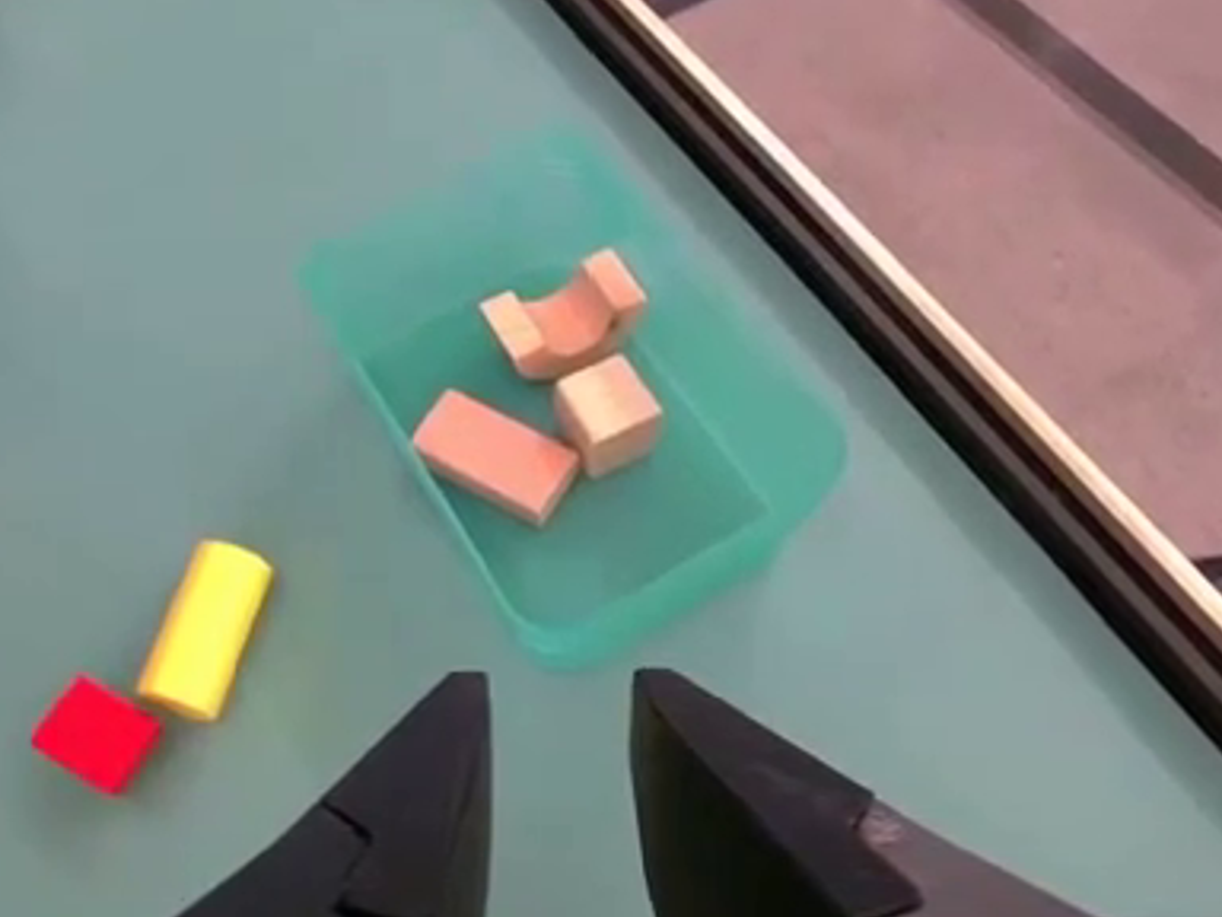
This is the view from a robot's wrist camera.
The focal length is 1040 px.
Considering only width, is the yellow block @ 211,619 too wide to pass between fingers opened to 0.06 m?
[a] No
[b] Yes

a

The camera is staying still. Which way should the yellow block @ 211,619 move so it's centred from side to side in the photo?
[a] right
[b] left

a

